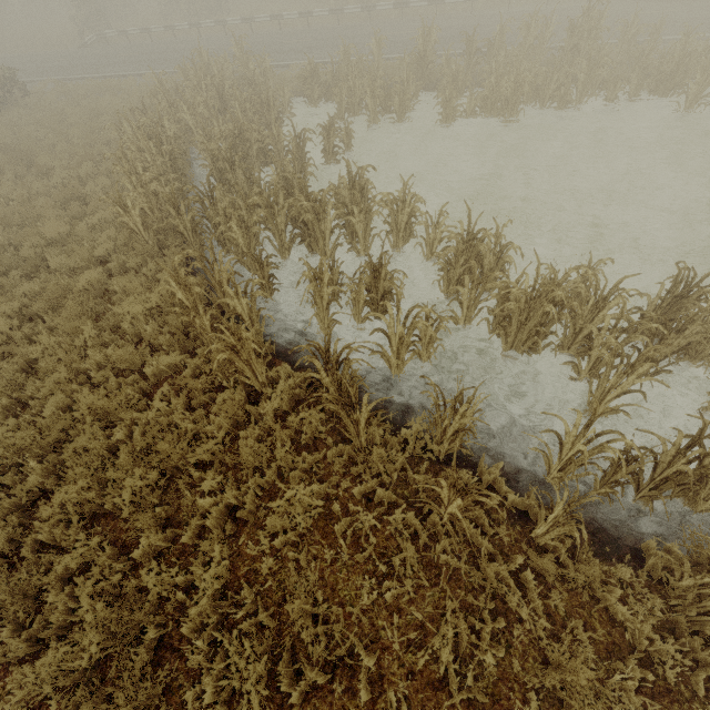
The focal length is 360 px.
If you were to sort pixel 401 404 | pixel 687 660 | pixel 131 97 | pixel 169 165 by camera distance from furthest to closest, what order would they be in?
pixel 131 97 → pixel 169 165 → pixel 401 404 → pixel 687 660

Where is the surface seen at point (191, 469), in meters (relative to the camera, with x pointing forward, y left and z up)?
(5.11, 2.36, -1.65)

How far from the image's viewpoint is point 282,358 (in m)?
6.60

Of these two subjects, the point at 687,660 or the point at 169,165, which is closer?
the point at 687,660

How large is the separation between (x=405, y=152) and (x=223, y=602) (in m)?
13.5

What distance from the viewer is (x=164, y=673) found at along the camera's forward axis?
3664mm

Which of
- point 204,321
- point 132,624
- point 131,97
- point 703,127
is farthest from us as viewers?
point 131,97

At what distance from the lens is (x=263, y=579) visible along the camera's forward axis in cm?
443

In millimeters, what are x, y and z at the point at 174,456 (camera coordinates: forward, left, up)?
(5148, 2614, -1472)

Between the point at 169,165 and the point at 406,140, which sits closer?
the point at 169,165

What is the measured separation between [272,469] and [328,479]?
0.82 m

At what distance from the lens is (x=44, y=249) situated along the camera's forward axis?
9234 millimetres

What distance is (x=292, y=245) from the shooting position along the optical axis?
332 inches

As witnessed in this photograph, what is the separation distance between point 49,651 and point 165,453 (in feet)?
7.28

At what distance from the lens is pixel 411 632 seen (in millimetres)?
3961

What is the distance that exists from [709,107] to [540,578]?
15.3 metres

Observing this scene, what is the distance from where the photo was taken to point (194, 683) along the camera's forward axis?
389 centimetres

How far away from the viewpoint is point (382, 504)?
4.83 metres

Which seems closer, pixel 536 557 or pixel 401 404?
pixel 536 557

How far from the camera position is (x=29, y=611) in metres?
4.44

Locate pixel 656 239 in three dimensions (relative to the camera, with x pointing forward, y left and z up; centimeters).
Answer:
(841, -713, 275)

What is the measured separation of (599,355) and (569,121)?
12.2 metres

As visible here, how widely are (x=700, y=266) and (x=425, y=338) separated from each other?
6787 mm
